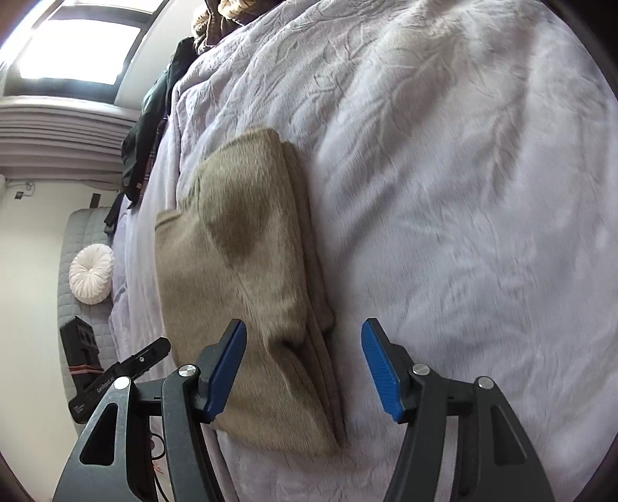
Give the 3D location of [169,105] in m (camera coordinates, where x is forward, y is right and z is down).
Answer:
(0.537, -0.425, -0.490)

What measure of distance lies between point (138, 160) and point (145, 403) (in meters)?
0.780

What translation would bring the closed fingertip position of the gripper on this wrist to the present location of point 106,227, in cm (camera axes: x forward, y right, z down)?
(100.5, -128.6, -25.9)

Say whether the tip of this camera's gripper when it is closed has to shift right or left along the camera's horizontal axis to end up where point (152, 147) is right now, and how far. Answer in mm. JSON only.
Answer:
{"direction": "left", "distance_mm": 471}

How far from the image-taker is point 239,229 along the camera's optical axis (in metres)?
0.168

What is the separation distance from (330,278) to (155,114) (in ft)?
2.608

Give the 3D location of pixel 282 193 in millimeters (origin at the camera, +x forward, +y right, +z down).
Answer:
(154, -15, -45)

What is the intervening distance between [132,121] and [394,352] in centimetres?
196.0

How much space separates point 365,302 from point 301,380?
6.3 centimetres

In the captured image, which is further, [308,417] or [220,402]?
[308,417]

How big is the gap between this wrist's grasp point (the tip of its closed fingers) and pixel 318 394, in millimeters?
51

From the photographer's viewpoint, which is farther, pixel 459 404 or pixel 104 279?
pixel 104 279

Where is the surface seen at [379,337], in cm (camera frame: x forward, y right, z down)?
(9.5, 3.2, 3.3)

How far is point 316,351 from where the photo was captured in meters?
0.141

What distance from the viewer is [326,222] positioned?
15.4cm

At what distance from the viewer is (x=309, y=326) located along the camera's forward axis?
142 mm

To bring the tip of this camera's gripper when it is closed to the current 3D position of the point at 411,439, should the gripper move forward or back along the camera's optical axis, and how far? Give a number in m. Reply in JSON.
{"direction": "back", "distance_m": 0.086}

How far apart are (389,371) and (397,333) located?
0.050 metres

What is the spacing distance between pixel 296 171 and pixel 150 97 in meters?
0.864

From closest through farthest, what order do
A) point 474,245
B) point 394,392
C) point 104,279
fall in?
point 394,392 < point 474,245 < point 104,279

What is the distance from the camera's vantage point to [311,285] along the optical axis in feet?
0.504

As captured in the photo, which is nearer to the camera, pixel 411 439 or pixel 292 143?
pixel 411 439

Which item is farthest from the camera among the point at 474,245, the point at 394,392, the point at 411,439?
the point at 474,245

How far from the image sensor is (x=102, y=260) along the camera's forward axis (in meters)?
0.967

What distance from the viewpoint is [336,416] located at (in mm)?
136

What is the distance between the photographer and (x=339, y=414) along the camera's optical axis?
137 millimetres

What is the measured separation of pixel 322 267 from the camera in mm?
157
